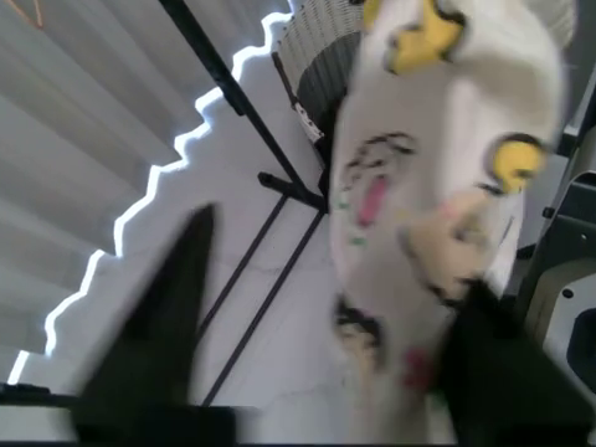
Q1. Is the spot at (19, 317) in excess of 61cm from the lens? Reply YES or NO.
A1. YES

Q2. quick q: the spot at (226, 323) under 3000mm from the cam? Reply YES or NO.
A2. YES

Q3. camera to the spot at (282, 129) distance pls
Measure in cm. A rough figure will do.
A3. 140cm

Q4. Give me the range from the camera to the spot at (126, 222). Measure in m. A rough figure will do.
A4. 1.44m

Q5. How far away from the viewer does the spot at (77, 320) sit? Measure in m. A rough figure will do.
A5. 1.33m

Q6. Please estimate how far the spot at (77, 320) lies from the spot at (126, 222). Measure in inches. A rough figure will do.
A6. 15in

